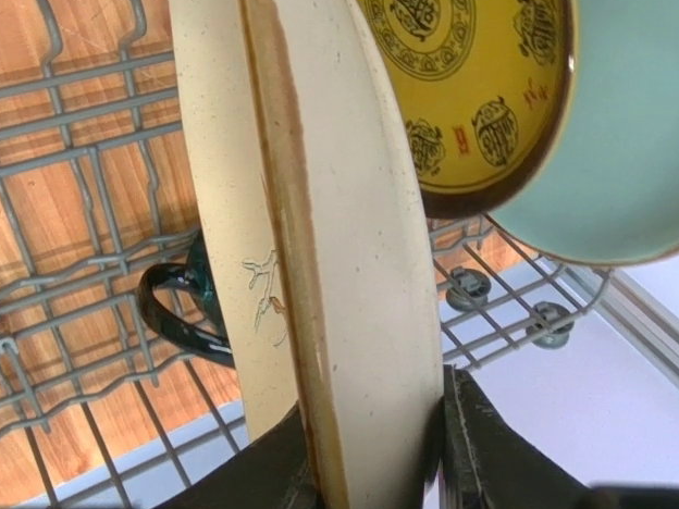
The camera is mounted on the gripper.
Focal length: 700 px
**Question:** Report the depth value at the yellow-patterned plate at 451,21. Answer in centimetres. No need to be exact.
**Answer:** 24 centimetres

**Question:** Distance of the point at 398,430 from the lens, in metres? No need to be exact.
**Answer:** 0.10 metres

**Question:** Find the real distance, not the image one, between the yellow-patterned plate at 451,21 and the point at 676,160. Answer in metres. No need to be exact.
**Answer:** 0.09 metres

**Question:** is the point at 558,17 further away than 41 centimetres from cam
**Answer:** no

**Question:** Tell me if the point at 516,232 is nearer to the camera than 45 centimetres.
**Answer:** yes

